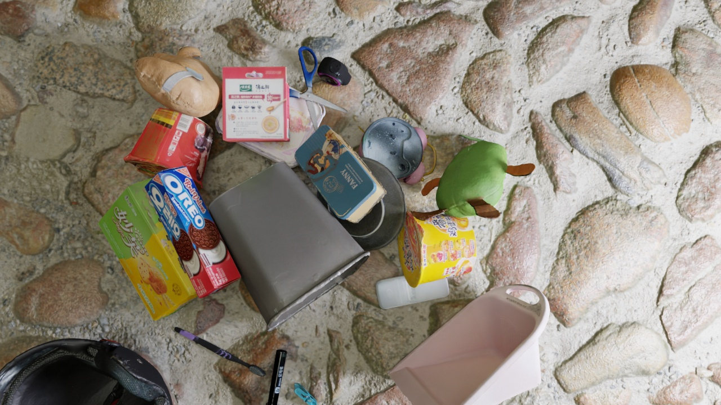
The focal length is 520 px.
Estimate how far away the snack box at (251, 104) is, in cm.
90.8
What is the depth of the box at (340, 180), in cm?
88.5
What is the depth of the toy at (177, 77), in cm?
91.1
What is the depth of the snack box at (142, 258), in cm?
89.1
